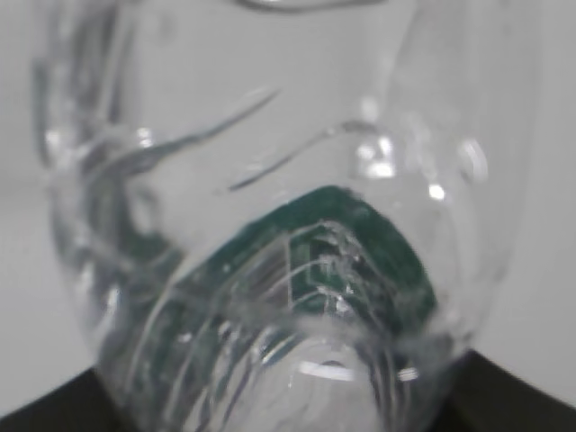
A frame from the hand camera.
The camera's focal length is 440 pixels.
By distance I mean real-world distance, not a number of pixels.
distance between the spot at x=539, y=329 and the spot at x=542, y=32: 10.5in
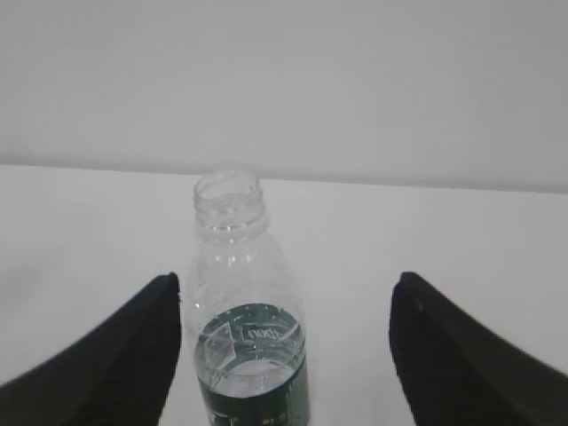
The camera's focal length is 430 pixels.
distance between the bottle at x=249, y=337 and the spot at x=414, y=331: 4.6in
